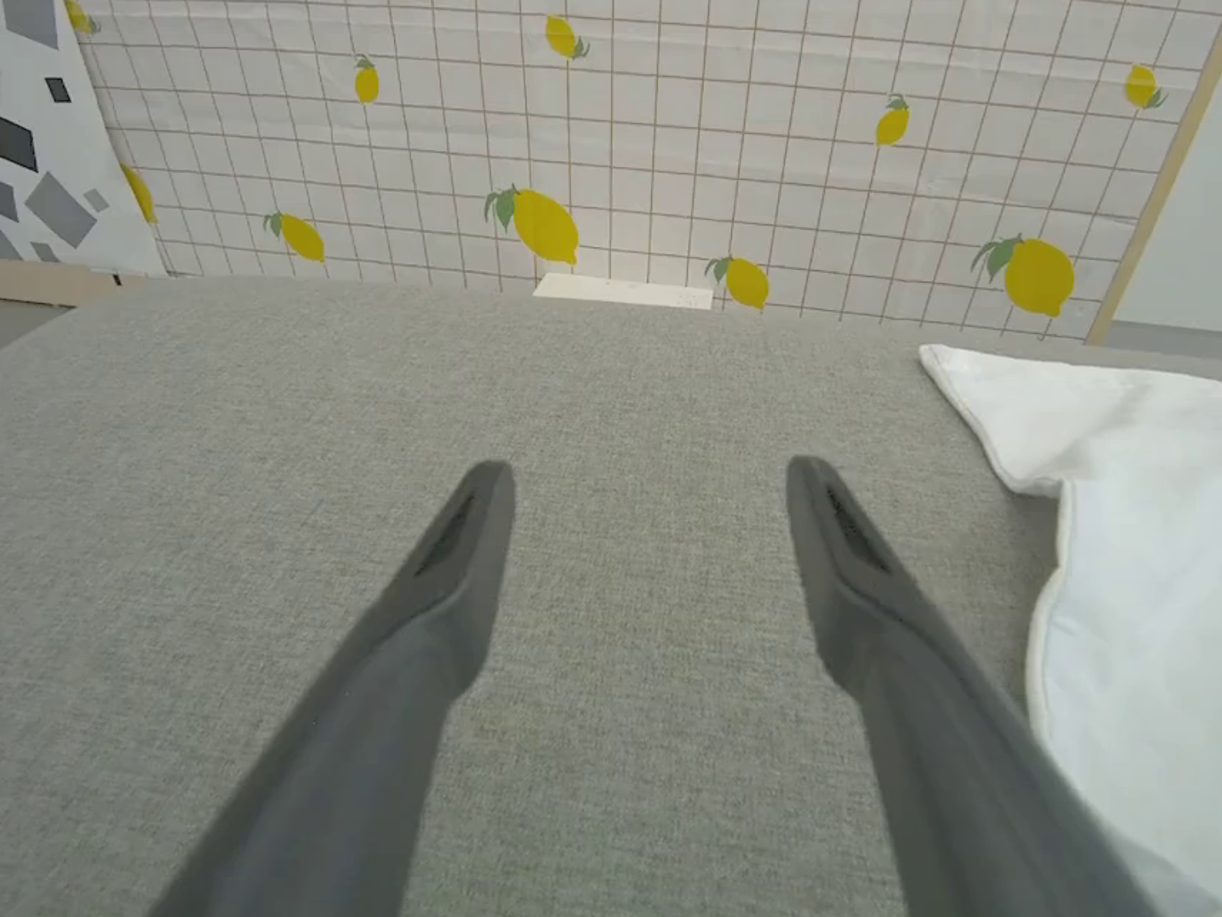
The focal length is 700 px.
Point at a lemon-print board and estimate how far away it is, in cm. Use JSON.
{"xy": [828, 130], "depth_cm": 77.5}
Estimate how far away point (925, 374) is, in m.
0.317
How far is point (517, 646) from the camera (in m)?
0.186
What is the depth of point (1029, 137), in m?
0.740
